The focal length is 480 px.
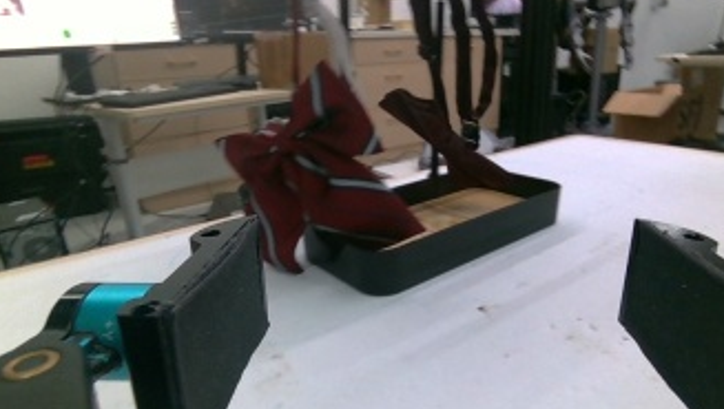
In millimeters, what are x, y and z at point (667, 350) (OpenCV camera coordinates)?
(56, 27, 83)

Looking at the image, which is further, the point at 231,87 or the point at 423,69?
the point at 423,69

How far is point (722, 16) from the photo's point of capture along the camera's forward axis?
3.669 meters

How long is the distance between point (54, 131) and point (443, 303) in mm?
2595

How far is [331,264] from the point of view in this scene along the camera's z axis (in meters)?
0.314

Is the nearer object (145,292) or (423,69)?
(145,292)

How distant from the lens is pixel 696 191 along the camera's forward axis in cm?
44.2

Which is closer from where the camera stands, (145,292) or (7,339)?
(145,292)

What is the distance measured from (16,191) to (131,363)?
277.9 cm

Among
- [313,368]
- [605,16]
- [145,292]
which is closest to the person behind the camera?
[145,292]

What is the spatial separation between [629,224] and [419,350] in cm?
24.1

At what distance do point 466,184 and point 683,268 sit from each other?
0.366 meters

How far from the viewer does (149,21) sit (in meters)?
1.609

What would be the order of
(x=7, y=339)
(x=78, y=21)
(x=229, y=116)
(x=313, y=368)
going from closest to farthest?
(x=313, y=368) → (x=7, y=339) → (x=78, y=21) → (x=229, y=116)

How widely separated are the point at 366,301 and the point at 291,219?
7.4 centimetres

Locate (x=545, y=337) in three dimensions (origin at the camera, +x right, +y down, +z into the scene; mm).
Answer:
(94, 68, 236)

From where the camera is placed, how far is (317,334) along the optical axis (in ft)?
0.820

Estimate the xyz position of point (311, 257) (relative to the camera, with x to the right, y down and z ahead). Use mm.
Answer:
(-34, 37, 331)

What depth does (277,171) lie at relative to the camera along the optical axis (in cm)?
30.5

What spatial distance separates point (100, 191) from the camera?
2528mm

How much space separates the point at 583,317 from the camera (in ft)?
0.823

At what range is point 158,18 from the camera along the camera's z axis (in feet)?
5.334

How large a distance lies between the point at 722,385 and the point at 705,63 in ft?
7.158
